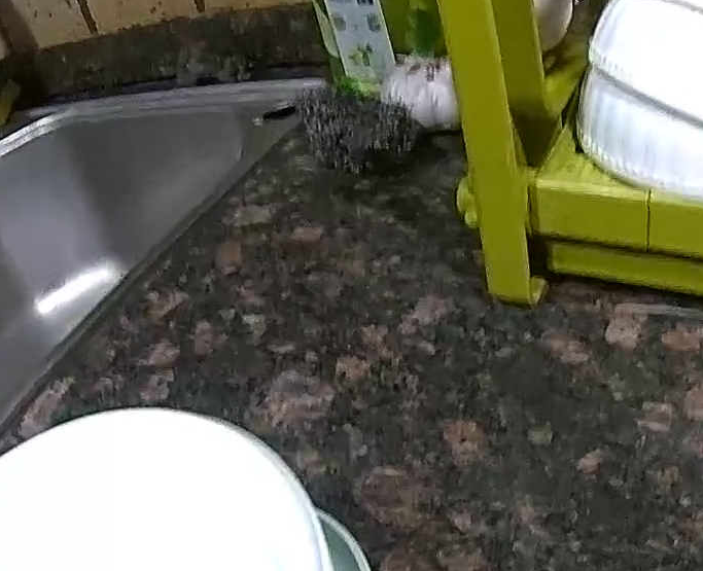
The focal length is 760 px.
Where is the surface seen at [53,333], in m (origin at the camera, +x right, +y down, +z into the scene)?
(-0.310, 0.044, 0.758)

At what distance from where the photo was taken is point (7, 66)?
82.1 centimetres

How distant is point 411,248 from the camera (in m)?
0.38

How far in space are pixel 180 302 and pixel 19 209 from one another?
44.1cm

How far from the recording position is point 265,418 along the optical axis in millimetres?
303

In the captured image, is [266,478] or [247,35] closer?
[266,478]

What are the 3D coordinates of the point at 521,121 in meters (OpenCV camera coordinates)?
(0.071, -0.070, 0.314)

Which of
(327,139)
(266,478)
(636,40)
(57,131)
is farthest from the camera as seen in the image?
(57,131)

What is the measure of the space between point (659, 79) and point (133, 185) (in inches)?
22.17

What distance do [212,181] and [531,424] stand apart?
455 millimetres

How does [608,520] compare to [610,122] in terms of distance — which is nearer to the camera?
[608,520]

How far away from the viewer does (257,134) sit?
0.54 m

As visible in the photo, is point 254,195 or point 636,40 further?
point 254,195

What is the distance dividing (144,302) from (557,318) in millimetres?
212

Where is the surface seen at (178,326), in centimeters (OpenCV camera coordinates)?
(-8.4, 1.9, 37.0)

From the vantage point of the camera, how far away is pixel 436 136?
46.8cm

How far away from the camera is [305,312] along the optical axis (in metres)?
0.35

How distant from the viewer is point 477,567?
0.23 meters

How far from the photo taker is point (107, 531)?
179 mm

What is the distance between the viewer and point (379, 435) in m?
0.28

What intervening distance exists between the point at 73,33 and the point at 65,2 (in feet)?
0.12

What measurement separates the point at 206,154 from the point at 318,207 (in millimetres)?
253

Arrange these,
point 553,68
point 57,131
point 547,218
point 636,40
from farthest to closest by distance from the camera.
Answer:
point 57,131 > point 553,68 > point 547,218 > point 636,40
